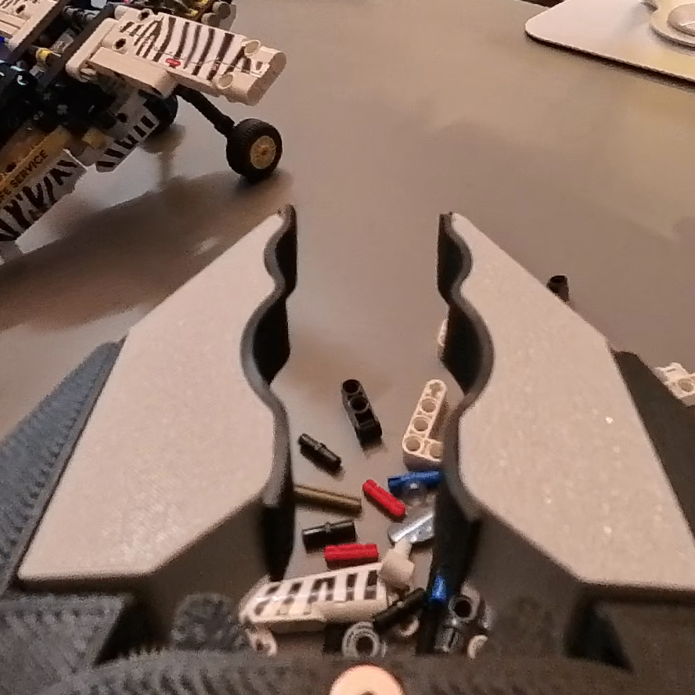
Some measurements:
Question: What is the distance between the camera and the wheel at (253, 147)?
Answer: 316 millimetres

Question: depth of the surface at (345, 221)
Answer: 305 millimetres

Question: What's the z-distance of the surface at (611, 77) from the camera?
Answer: 384 millimetres

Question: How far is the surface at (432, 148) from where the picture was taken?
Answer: 343 millimetres

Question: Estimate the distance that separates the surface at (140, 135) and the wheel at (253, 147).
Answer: 55 millimetres

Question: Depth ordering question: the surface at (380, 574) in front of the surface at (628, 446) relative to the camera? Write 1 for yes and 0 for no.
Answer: 0

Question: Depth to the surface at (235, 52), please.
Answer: 222 millimetres

